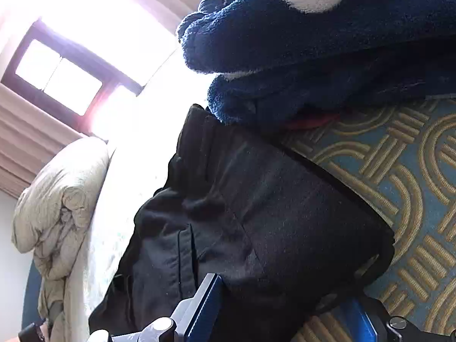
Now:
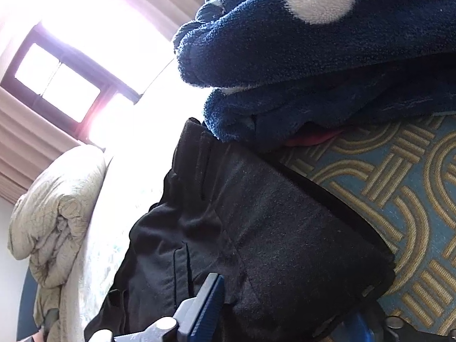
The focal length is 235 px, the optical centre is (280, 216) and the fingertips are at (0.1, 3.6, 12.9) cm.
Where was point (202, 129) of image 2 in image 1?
[206, 114]
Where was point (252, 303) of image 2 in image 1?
[258, 272]
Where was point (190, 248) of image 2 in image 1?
[194, 228]
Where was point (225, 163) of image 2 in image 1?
[229, 145]
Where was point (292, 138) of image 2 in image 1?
[292, 120]
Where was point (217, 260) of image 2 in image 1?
[221, 238]
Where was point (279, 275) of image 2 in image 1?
[284, 244]
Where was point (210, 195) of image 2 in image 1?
[214, 176]
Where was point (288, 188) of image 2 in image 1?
[291, 165]
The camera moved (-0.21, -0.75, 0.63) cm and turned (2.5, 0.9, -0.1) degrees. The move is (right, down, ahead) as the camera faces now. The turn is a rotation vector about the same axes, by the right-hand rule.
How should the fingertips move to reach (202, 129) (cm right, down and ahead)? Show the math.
In image 1: (206, 114)
Lens distortion: too large to triangulate
Depth by eye ≈ 17.2 cm
Right of the camera ≈ -6.3 cm
Down from the camera ≈ -7.0 cm
Offset = (right, down, depth) - fingertips = (-6.3, -7.0, 17.2) - (0.1, 3.6, 12.9) = (-6.4, -10.6, 4.3) cm
If I closed now, would that point be between the fingertips? no
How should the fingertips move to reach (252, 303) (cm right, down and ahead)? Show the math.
In image 1: (258, 272)
Lens distortion: too large to triangulate
Depth by eye ≈ 11.2 cm
Right of the camera ≈ -1.4 cm
Down from the camera ≈ 4.4 cm
Offset = (right, down, depth) - fingertips = (-1.4, 4.4, 11.2) - (0.1, 3.6, 12.9) = (-1.5, 0.8, -1.7) cm
If I closed now, would that point be between the fingertips? yes
